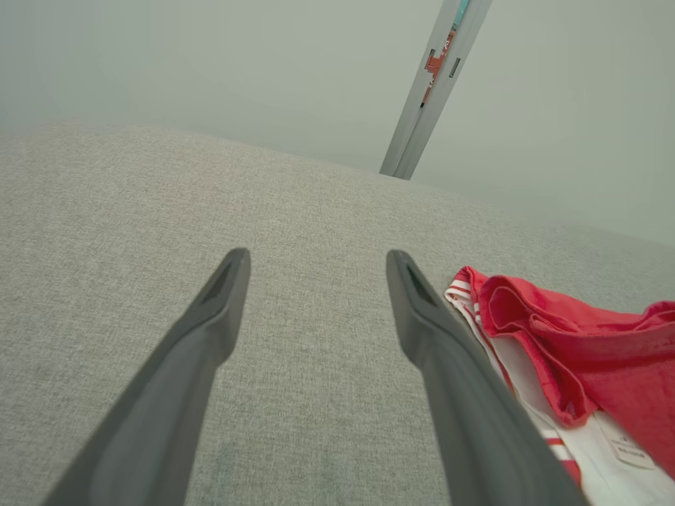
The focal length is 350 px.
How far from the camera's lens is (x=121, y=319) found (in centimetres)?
18.5

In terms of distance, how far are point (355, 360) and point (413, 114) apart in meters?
0.62

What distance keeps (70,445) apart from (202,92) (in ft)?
2.21

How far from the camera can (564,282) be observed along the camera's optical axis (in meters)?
0.34

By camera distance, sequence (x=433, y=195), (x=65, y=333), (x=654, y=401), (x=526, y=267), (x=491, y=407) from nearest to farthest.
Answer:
(x=491, y=407) → (x=65, y=333) → (x=654, y=401) → (x=526, y=267) → (x=433, y=195)

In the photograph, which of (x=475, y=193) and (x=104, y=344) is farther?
(x=475, y=193)

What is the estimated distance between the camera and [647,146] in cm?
76.0

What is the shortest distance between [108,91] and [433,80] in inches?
25.70

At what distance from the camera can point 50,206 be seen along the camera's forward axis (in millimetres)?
235

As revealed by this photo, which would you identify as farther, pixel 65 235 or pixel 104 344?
pixel 65 235

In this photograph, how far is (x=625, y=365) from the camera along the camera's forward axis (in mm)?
213

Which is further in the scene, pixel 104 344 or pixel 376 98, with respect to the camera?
pixel 376 98

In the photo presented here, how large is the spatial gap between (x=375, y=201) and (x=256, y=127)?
1.446ft

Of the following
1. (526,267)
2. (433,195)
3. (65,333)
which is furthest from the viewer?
(433,195)

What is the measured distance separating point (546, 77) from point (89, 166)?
77.7cm

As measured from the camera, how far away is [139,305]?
194 mm

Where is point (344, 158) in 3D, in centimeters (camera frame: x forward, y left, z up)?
(74.9, -1.7, 21.0)

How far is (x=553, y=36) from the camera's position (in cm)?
62.2

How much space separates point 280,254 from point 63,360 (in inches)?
5.80

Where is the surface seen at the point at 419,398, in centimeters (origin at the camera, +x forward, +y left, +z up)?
(20.3, -4.7, -8.3)

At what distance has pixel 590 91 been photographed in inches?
26.93

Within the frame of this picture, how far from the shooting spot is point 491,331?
240 mm

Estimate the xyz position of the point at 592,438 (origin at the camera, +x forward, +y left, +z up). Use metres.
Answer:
(0.214, -0.153, -0.112)
